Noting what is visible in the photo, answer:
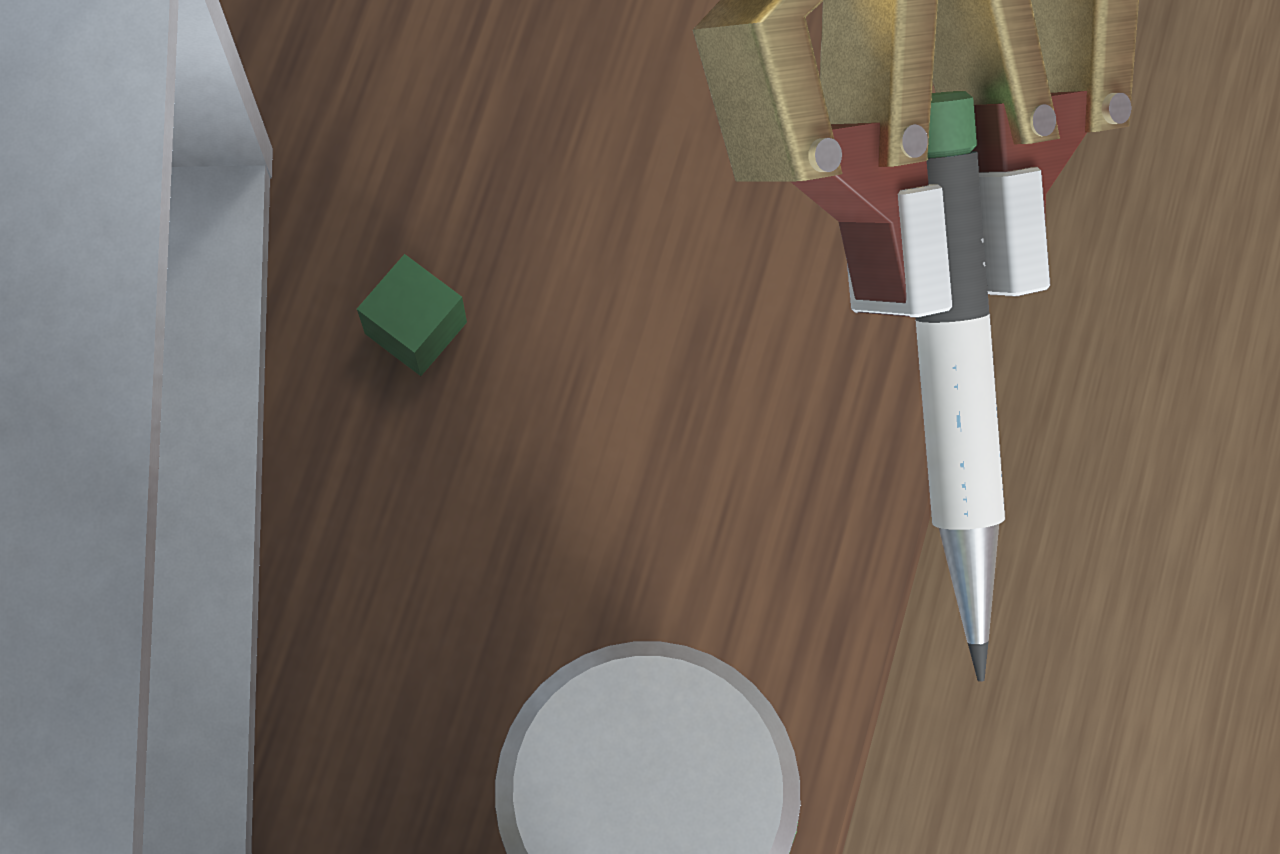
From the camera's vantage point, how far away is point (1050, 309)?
1.461 metres

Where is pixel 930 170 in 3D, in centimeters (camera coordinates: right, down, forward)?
(4.1, -3.7, 30.5)

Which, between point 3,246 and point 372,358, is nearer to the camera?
point 3,246

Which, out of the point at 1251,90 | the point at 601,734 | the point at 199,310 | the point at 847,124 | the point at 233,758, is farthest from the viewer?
the point at 1251,90

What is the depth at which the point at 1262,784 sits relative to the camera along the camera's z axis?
1368 mm

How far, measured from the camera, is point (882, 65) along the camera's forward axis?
0.294 meters

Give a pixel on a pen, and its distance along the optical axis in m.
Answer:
[962, 380], 0.310 m

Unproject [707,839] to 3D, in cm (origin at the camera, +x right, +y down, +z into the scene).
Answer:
(1.4, 8.8, 45.6)

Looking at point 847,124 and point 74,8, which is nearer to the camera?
point 847,124

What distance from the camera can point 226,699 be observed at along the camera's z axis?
57.6cm

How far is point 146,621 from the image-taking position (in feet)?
1.468

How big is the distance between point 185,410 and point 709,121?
176 mm

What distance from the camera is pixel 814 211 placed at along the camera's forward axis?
24.81 inches

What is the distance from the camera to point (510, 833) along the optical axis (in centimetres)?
45.7

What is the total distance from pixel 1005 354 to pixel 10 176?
3.454ft

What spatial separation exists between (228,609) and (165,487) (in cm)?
3.9

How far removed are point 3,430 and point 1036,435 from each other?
1059 mm

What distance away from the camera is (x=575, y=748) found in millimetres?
461
